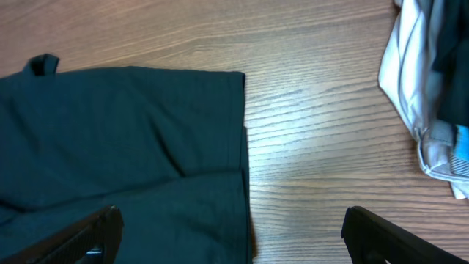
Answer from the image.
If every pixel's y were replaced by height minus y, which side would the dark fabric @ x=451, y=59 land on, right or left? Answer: Right
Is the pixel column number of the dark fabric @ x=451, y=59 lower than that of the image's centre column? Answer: No
